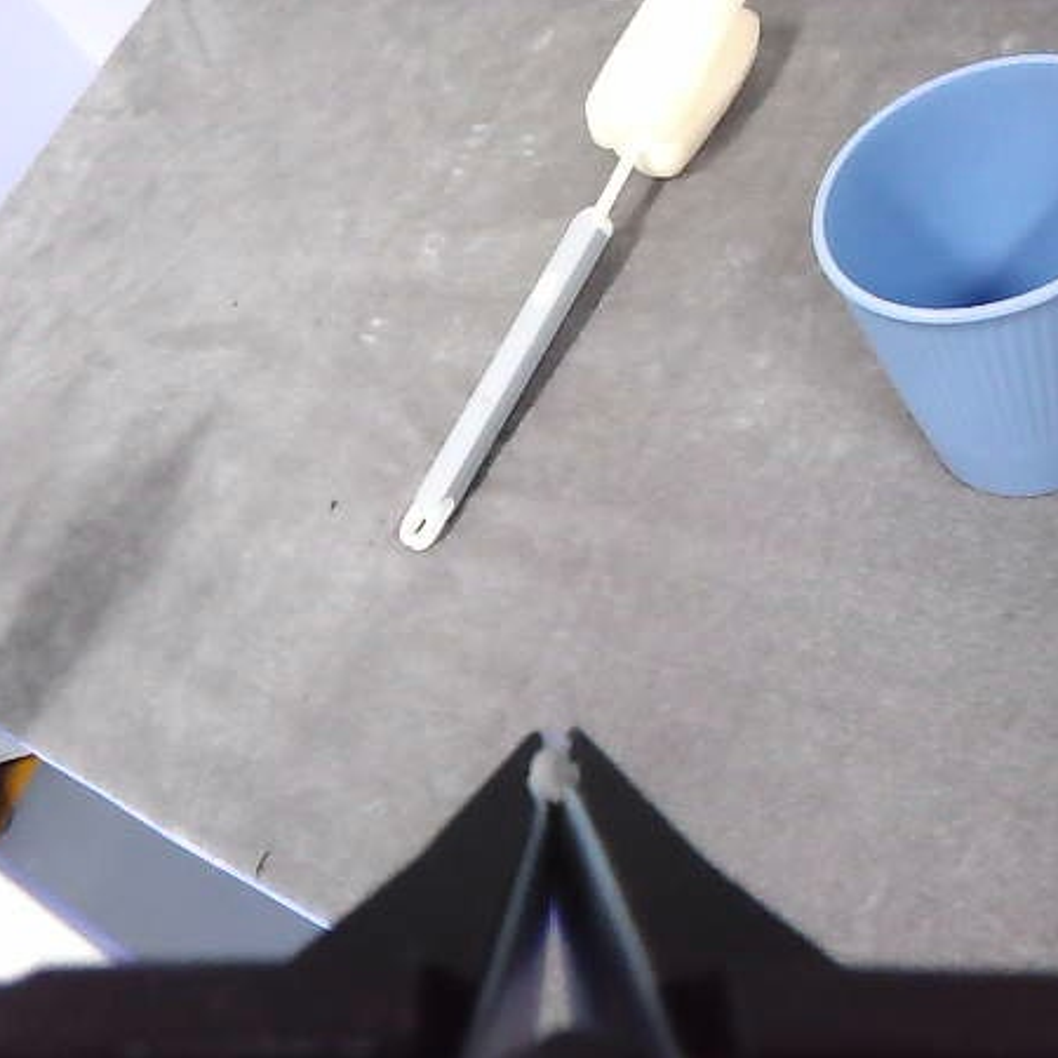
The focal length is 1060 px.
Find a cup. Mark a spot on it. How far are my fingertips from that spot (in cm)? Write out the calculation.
Where the fingertips would meet: at (556, 758), depth ~ 13.4 cm
Cup: at (990, 210), depth ~ 31.0 cm
Ahead = object depth - fingertip depth = 31.0 - 13.4 = 17.6 cm
Right of the fingertips ~ 12.6 cm
Down from the fingertips ~ -12.6 cm
Straight-line distance = sqrt(ahead**2 + right**2 + down**2) = sqrt(17.6**2 + 12.6**2 + (-12.6)**2) = 25.0 cm
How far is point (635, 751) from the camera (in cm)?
35.0
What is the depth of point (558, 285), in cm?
44.3
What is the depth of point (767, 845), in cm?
31.7
